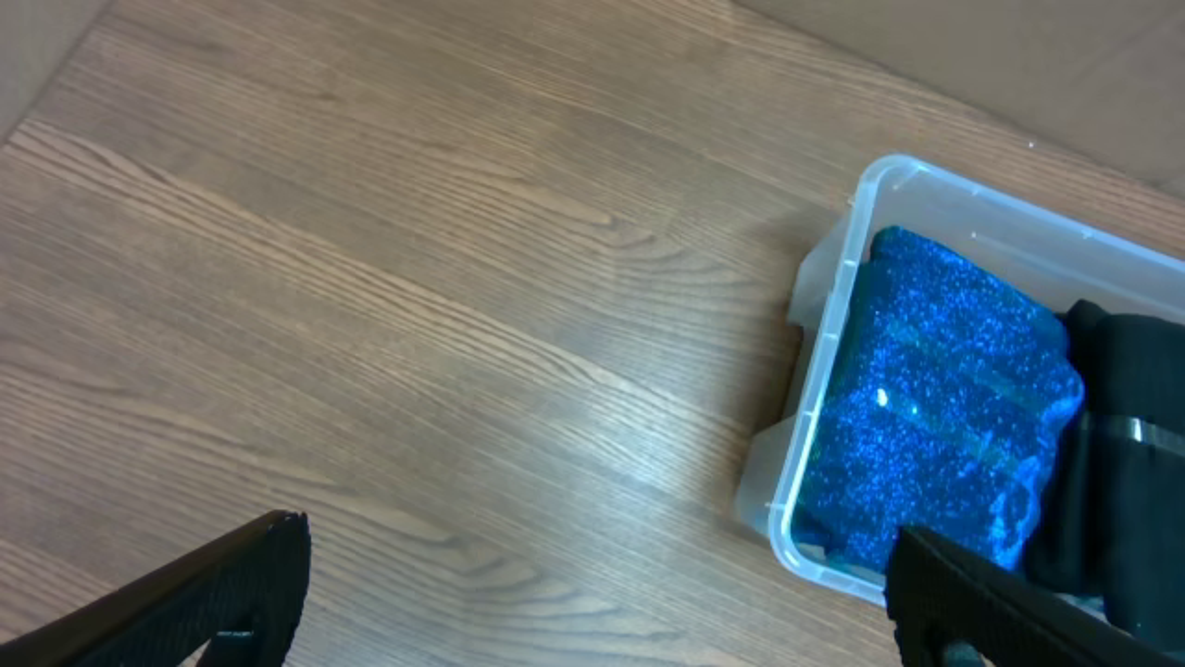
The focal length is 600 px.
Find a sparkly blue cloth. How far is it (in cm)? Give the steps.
Location: (952, 399)
Opposite edges: (829, 385), (1056, 447)
Size in the image = sqrt((1056 - 829)**2 + (447 - 385)**2) = 235 px
True size ~ 14.8 cm
Depth = focal length * true size / size in the image = 600 * 14.8 / 235 = 37.8 cm
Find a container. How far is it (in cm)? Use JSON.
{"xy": [1063, 262], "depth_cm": 42.5}
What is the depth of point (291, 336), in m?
0.47
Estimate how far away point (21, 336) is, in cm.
44.8
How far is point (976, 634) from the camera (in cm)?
7.3
